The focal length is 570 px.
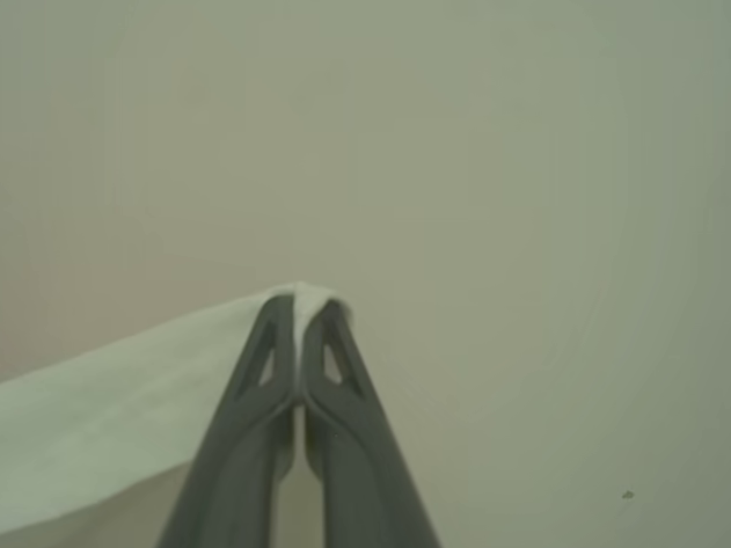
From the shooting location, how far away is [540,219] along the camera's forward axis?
0.26m

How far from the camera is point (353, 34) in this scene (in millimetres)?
266

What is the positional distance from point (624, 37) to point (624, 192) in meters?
0.07

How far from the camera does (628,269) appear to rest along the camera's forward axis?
263mm

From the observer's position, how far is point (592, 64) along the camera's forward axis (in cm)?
25.9

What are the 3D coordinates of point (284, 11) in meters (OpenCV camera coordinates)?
(-0.037, -0.120, 0.262)

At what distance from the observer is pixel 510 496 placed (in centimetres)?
35.4

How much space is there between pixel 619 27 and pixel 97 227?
11.88 inches

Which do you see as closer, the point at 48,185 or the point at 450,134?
the point at 450,134

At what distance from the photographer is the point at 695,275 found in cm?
25.9

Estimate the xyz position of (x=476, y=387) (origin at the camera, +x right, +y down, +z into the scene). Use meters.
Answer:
(0.061, 0.062, 0.316)

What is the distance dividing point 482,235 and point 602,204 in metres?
0.05

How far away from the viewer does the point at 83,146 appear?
335 millimetres

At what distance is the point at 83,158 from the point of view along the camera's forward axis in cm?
33.8

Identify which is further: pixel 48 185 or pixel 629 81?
pixel 48 185

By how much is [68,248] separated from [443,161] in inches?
9.49

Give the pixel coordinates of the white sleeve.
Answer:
[20,474]
